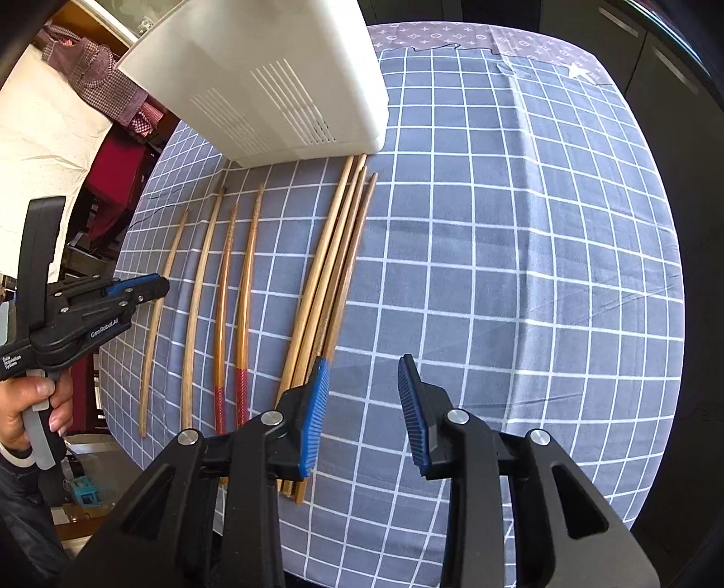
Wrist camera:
Input: The point at (303, 392) — depth? Give it in centimetres. Tell me briefly.
Output: Its depth is about 9.3 cm.
Input: How much farther from the viewer is the point at (550, 245) than the point at (276, 462)? Give it in centimetres. Tell me briefly.
Output: It's 7.5 cm deeper.
Input: Give the depth of the holder at (271, 91) relative to the camera. Give it in centimetres. Tell me briefly.
Output: 12.1 cm from the camera.
